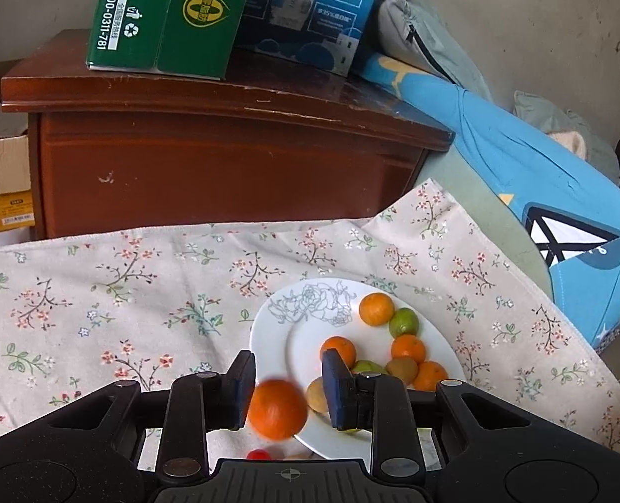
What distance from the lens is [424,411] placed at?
0.306ft

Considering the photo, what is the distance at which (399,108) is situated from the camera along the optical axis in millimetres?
445

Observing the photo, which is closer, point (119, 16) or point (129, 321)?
point (119, 16)

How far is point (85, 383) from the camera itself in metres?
0.218

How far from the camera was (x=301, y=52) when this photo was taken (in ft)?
1.717

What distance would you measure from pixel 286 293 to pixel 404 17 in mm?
419

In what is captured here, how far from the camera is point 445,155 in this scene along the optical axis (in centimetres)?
47.2

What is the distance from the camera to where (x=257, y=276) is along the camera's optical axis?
0.363 m

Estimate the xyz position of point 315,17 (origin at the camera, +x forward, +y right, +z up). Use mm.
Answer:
(488, 13, 358)

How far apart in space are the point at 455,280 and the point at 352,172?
185 millimetres

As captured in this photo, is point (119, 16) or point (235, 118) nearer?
point (119, 16)

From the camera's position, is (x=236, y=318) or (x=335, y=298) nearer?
(x=236, y=318)

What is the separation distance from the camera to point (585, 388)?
1.032ft

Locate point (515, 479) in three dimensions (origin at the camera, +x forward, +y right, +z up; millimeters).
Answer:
(51, 38, -41)

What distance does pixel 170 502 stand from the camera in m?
0.048

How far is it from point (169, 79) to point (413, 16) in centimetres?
37.3

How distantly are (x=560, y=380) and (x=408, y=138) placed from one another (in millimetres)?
331

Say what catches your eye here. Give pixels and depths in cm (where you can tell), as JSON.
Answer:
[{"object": "wooden cabinet", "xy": [216, 174], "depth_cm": 35.4}, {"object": "orange", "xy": [276, 408]}]
